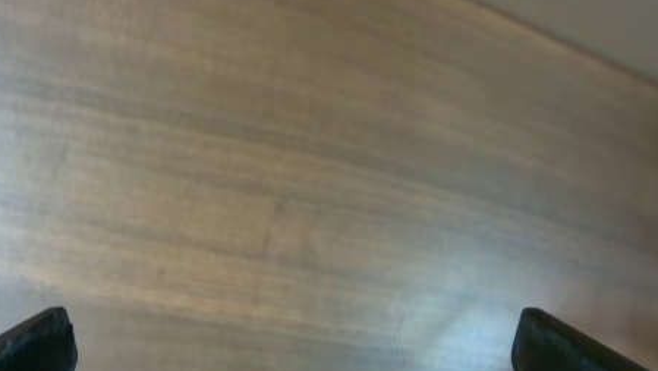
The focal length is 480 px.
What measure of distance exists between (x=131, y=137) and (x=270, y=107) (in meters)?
0.119

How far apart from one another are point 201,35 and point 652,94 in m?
0.600

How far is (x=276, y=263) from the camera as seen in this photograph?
38.5cm

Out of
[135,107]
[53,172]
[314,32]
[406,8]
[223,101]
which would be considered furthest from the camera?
[406,8]

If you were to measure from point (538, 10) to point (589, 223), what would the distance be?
0.812ft

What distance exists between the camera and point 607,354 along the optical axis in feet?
0.250

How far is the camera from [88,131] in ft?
1.125

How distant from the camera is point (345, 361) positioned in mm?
393

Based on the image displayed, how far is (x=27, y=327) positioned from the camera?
0.079 meters

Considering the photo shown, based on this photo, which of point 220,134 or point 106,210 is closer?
point 106,210

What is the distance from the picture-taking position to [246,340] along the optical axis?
0.363m

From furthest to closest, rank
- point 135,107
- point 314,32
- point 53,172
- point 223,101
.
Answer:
point 314,32, point 223,101, point 135,107, point 53,172

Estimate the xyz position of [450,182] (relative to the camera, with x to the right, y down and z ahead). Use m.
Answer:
(0.119, -0.003, 0.478)

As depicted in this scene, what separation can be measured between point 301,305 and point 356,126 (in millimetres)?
169

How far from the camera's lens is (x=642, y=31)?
1.842 feet

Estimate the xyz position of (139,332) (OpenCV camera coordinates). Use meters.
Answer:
(-0.134, 0.103, 0.332)

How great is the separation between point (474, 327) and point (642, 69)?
1.428 ft

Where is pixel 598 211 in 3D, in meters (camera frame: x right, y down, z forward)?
(0.305, 0.029, 0.560)

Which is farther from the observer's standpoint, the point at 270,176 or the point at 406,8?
the point at 406,8

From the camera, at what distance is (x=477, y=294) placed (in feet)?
1.520

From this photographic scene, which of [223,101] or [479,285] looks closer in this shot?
[223,101]

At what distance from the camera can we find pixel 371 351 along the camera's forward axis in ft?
1.329

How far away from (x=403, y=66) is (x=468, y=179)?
131 mm
